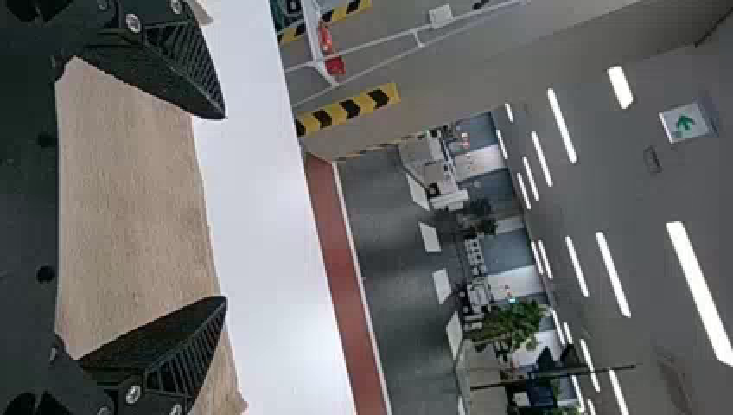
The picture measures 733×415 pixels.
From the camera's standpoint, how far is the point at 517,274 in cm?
992.8

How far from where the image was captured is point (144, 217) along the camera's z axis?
30.1 cm

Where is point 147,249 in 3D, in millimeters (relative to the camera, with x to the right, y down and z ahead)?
(-178, 35, 296)

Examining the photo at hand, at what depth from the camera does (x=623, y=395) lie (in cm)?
689.4

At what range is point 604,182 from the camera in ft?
16.21

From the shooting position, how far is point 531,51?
2094 millimetres

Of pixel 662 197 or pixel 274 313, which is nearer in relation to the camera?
pixel 274 313

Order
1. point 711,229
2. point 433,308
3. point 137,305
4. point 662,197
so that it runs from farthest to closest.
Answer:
point 433,308
point 662,197
point 711,229
point 137,305

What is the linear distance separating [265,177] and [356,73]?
1.94 metres

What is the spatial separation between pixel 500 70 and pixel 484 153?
818.8 cm

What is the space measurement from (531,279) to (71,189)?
10.71m

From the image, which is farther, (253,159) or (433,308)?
(433,308)

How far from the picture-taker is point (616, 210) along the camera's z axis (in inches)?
188.93

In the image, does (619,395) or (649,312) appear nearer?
(649,312)

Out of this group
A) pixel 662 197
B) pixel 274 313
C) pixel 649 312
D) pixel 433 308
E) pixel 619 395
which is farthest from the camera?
pixel 619 395

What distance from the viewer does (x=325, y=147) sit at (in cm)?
277.1

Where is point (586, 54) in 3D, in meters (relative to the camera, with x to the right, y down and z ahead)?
(1.313, -0.926, 2.275)

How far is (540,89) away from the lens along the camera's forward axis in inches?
103.12

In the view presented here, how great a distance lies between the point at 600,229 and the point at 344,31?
5.10 metres

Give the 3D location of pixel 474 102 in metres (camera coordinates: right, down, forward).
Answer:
(0.710, -0.714, 2.597)

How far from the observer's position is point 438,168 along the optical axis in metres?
8.91

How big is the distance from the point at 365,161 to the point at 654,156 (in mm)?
2923

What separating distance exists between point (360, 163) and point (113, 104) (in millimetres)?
4069
